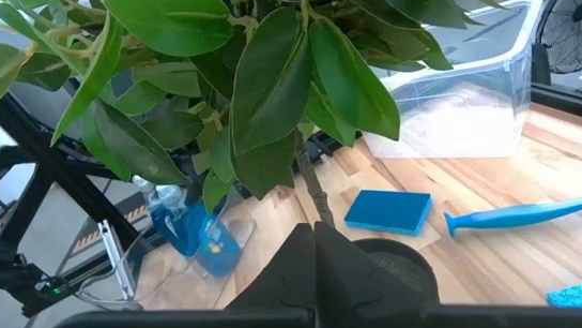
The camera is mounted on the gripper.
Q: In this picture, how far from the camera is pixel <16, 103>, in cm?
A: 53.7 cm.
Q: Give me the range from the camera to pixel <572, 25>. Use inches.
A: Its depth is about 66.1 in.
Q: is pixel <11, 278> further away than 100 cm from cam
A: no
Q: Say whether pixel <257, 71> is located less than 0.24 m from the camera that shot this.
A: yes
